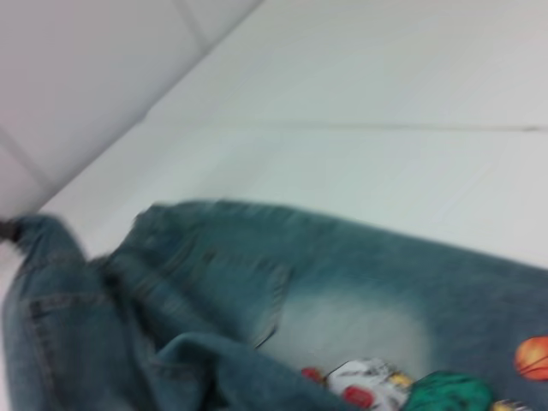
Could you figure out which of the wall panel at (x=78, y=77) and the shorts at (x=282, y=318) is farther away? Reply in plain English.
That would be the wall panel.

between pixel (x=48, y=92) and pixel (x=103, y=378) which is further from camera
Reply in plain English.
Pixel (x=48, y=92), I'd say.

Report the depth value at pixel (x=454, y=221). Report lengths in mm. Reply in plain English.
About 391mm from the camera.

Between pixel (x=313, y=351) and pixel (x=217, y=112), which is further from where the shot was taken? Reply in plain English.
That's pixel (x=217, y=112).

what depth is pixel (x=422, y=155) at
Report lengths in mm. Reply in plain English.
Roughly 466mm from the viewpoint.

